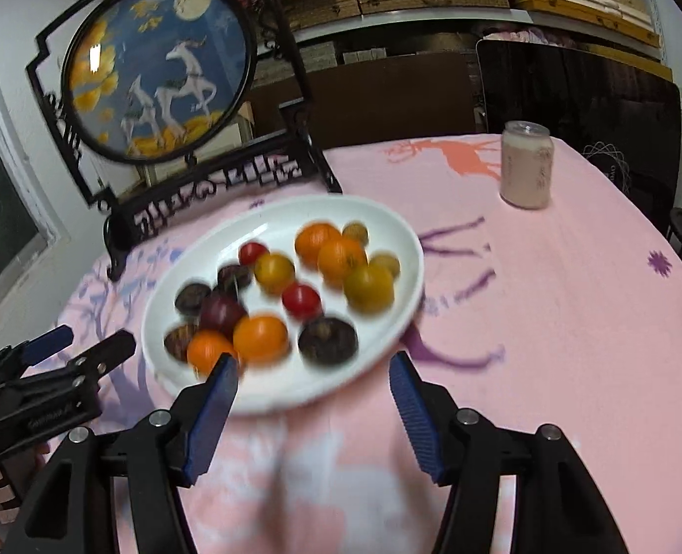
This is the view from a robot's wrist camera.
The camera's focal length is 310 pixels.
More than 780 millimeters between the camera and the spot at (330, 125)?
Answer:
Yes.
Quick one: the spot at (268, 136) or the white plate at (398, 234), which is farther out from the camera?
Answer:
The spot at (268, 136).
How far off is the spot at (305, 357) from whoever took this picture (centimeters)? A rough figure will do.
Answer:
20 centimeters.
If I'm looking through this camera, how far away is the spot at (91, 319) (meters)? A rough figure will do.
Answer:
0.33 meters.
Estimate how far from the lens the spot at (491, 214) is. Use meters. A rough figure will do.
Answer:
0.30 meters.
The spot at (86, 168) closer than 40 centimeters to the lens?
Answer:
No.
